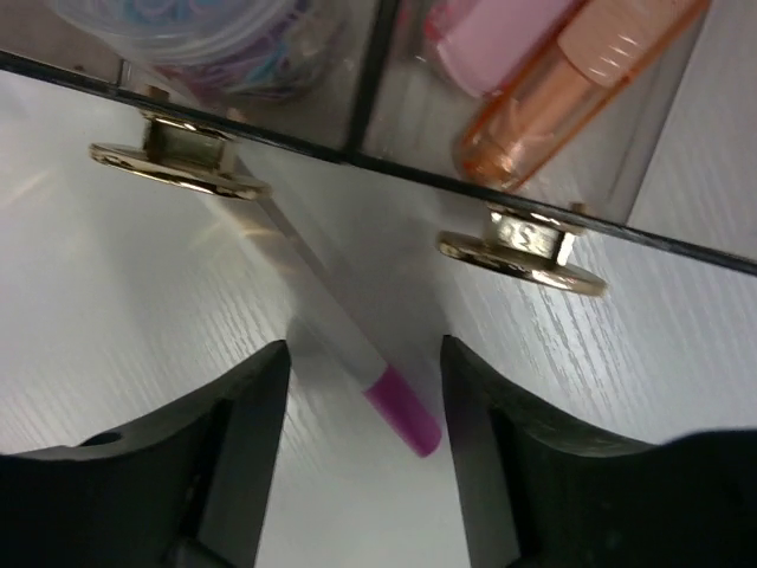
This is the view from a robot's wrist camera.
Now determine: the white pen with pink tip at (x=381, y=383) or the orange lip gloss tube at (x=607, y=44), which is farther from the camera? The white pen with pink tip is the farther one.
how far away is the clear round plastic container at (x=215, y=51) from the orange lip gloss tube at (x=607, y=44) That's roughly 9.5 cm.
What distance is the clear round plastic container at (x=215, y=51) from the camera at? I'd say 9.0 cm.
